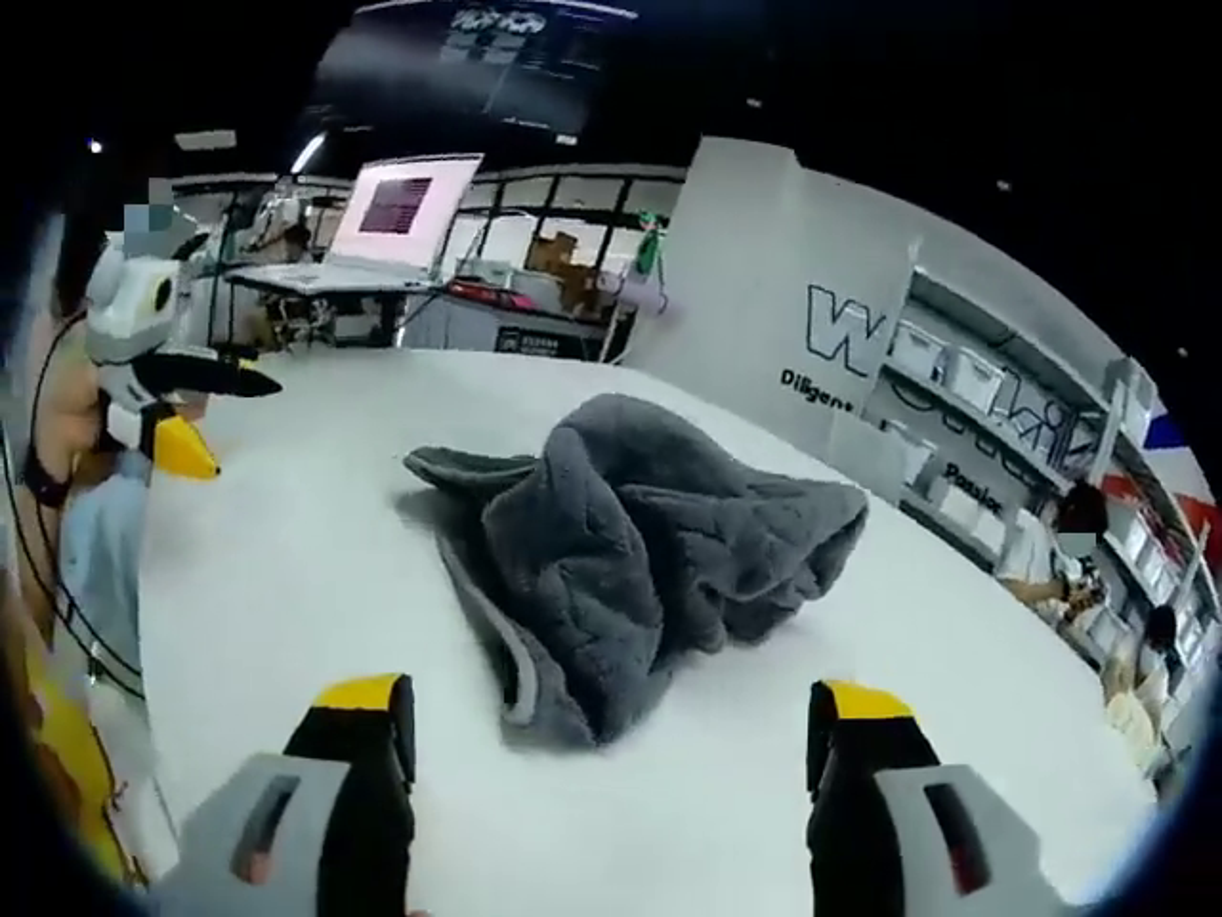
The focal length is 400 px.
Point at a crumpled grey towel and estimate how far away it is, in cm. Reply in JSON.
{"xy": [640, 554], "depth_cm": 18.3}
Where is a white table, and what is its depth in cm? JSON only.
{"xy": [287, 574], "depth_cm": 16.3}
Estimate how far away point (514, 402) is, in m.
0.549
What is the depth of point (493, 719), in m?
0.149
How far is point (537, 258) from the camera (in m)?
2.700
